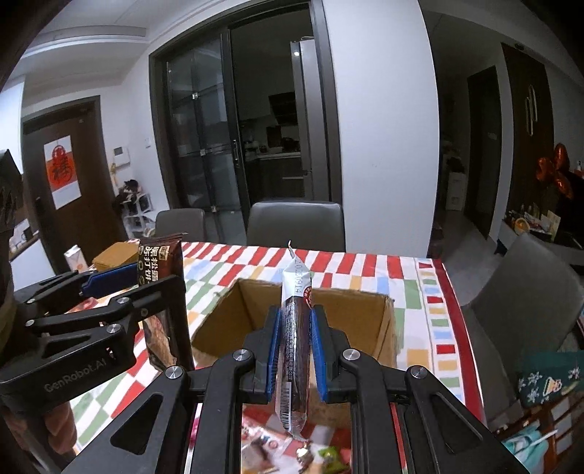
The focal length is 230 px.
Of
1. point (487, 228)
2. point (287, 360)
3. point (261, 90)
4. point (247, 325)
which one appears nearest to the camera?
point (287, 360)

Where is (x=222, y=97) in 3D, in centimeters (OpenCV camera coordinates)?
(-54.2, -115.1, 133.0)

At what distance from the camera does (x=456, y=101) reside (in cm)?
216.8

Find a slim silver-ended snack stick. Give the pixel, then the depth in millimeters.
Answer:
[294, 350], 100 millimeters

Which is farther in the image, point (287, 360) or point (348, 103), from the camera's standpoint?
point (348, 103)

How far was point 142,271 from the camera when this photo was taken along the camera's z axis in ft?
0.459

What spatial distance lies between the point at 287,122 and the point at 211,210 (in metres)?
2.263

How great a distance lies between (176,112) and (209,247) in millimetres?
1569

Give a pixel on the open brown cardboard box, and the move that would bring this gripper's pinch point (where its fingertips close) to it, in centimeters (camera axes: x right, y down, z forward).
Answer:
(350, 321), offset (8.1, 6.8, 19.0)

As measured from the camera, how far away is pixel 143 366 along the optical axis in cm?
34.8

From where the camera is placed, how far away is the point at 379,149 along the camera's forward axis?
1.134m

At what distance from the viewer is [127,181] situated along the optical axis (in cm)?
178.2

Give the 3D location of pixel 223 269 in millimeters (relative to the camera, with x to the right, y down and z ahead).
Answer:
(-217, 56, 656)

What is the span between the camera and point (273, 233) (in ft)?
2.756

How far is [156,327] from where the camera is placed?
13.5 cm

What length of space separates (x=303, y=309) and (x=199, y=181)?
6.490 feet

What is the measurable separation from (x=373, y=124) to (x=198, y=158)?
4.585 ft

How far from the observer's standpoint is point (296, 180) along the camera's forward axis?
11.295 ft

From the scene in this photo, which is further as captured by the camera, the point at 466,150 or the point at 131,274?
the point at 466,150
